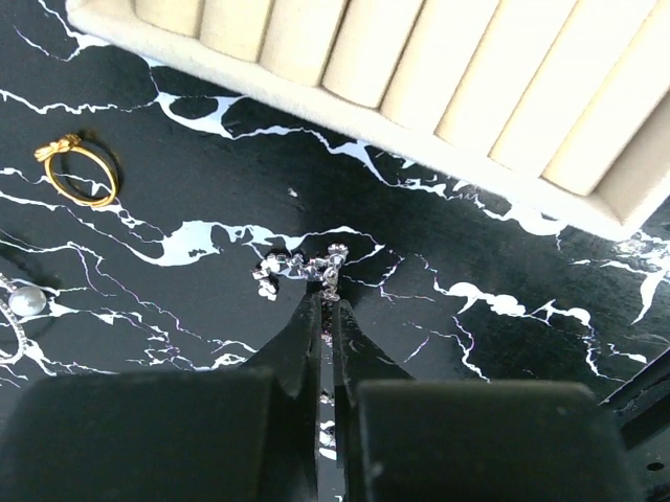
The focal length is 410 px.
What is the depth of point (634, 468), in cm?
3.0
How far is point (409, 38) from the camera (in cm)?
9.2
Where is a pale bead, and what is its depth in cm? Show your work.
Position in the image: (26, 300)
Edge pixels: (27, 287), (27, 316)
Apparent size = 316 - 287 = 29 px
Real size ≈ 1.1 cm
Distance from the camera = focal length × real size / apparent size = 410 × 1.1 / 29 = 15.6 cm
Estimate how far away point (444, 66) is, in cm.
9.4
